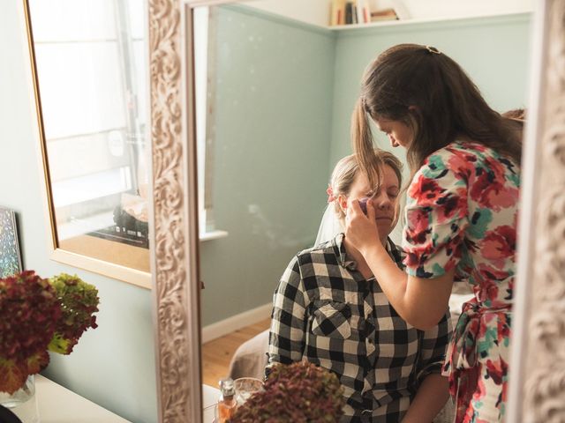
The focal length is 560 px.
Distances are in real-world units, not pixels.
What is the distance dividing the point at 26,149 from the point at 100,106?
36cm

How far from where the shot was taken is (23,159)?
1.45 m

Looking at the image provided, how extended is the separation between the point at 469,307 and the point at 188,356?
1.81ft

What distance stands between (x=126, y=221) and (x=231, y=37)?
0.49m

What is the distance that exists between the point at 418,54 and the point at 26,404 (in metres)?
1.08

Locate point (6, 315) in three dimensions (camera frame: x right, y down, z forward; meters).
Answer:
(-0.48, 0.18, 0.98)

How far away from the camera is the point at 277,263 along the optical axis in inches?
35.9

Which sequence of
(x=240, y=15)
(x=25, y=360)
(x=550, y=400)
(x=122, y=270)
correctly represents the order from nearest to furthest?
(x=550, y=400)
(x=240, y=15)
(x=25, y=360)
(x=122, y=270)

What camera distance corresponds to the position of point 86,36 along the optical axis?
119 centimetres

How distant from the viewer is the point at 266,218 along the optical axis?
35.9 inches

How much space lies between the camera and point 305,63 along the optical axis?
0.82 metres

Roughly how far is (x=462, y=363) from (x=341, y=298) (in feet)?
0.65

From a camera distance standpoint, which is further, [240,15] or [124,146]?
[124,146]

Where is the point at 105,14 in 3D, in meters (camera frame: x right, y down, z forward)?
(-0.36, -0.40, 1.14)

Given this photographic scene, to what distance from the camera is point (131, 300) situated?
49.8 inches

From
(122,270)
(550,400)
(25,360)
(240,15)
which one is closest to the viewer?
(550,400)

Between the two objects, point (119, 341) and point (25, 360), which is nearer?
point (25, 360)

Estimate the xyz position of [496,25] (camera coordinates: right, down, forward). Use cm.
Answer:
(26, -23, 68)

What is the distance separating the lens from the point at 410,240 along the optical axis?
75 cm

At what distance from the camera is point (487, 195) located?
0.71 meters

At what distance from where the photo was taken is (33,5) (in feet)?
4.18

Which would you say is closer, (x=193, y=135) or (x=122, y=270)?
(x=193, y=135)

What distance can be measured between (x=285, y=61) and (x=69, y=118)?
0.65m
